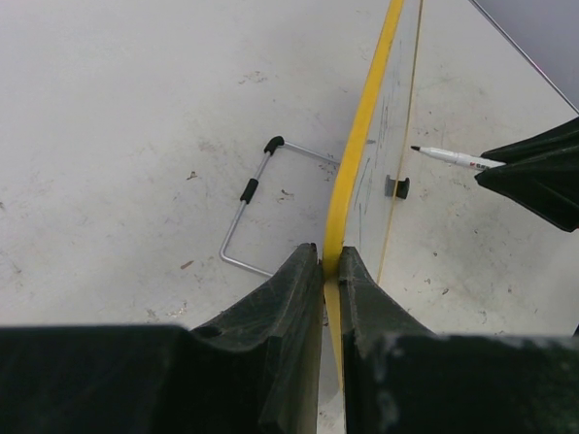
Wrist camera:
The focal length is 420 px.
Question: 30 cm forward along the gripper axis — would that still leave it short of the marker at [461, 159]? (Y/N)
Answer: N.

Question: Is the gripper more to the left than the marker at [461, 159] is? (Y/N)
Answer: Y.

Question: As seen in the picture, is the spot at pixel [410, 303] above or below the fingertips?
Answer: Below.

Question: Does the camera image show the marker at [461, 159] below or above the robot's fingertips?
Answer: Above.

